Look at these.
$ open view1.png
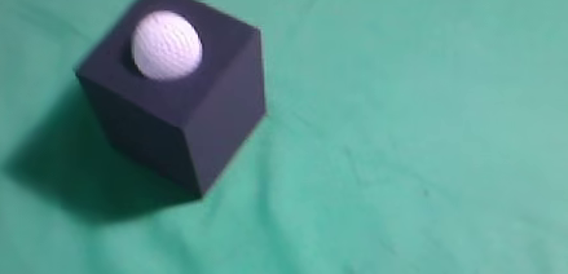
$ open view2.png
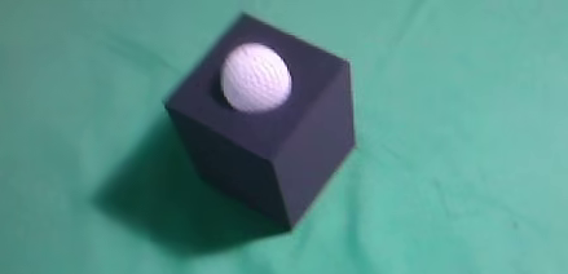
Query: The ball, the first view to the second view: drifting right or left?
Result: Right
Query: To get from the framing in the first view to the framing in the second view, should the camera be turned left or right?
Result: Left
